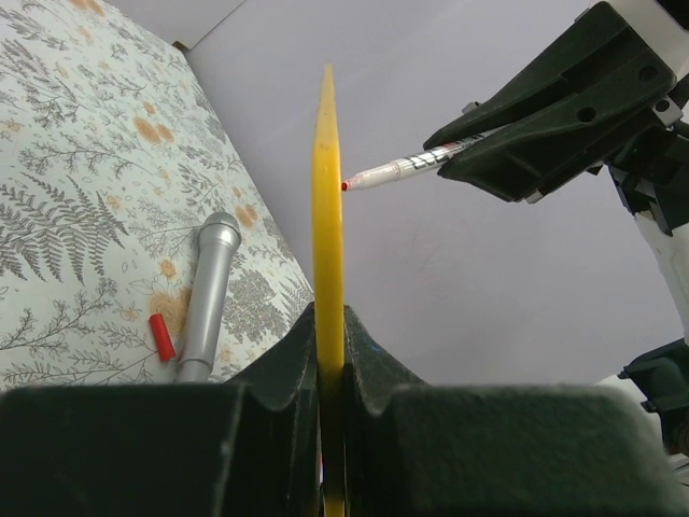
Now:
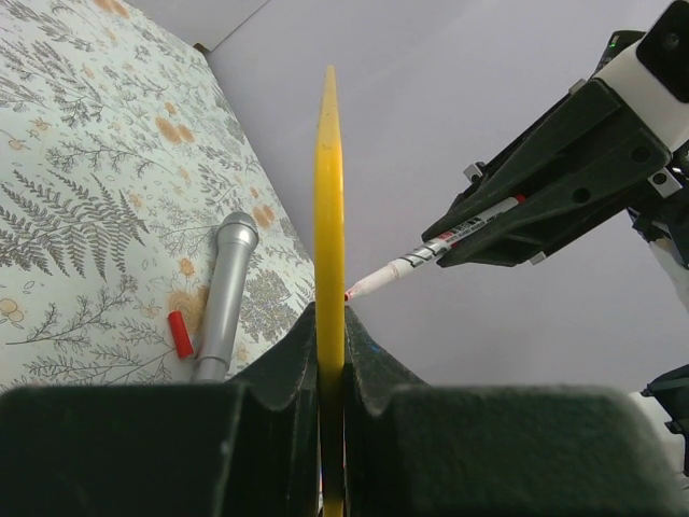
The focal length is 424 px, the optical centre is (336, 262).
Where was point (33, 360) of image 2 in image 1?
[8, 367]
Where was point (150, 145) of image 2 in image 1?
[128, 146]
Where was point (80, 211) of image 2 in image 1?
[55, 214]
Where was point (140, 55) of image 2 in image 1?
[116, 53]
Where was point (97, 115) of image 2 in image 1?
[72, 116]
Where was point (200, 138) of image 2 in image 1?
[180, 137]
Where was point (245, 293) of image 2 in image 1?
[229, 294]
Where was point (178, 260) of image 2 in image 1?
[158, 261]
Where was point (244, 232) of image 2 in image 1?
[227, 232]
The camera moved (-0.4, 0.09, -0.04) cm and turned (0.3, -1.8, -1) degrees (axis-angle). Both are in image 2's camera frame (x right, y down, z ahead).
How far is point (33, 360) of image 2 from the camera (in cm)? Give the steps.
Same point in image 1: (8, 367)
Lens distortion: small
Without the rotation = (8, 367) rotated by (-0.3, 1.8, 1) degrees = (27, 361)
Disparity in x = 27 - 33 = -6 px, too small to triangulate
Estimated depth ≈ 25.5 cm
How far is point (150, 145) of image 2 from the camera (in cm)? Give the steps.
Same point in image 1: (128, 146)
Lens distortion: small
Without the rotation = (128, 146) rotated by (-0.3, 1.8, 1) degrees = (147, 147)
Disparity in x = 147 - 150 = -3 px, too small to triangulate
Estimated depth ≈ 48.2 cm
